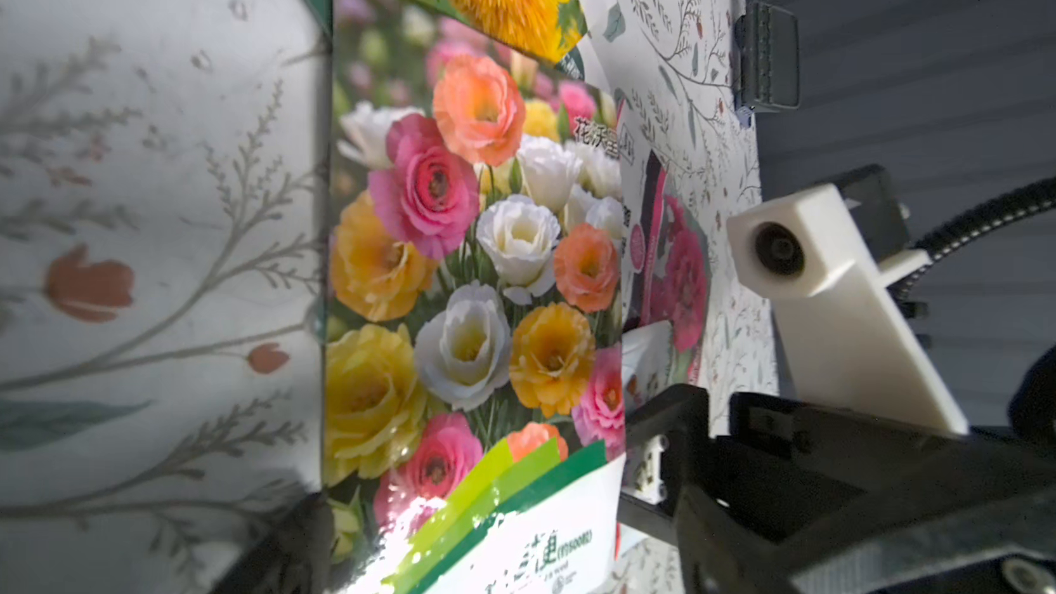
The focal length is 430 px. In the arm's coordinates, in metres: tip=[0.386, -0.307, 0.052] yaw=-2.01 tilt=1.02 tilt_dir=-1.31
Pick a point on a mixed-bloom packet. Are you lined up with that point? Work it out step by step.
Mixed-bloom packet: pixel (467, 261)
Where the gripper would land if it went straight down: (416, 485)
Offset right in the image ≈ 0.013 m
Offset up in the image ≈ 0.057 m
Image right, in the arm's axes = (cos(yaw), sin(yaw)) = (cos(-2.01), sin(-2.01)) = (-0.425, -0.905)
Image up, in the arm's axes = (-sin(yaw), cos(yaw)) = (0.905, -0.425)
Move = offset right × image right + offset up × image up = 0.013 × (-0.425, -0.905) + 0.057 × (0.905, -0.425) = (0.046, -0.036) m
New position = tip + move = (0.386, -0.307) + (0.046, -0.036) = (0.432, -0.343) m
Length of the move = √(0.046² + (-0.036)²) = 0.058 m
Lined up (within 0.02 m)? 0.058 ≥ 0.02, so no
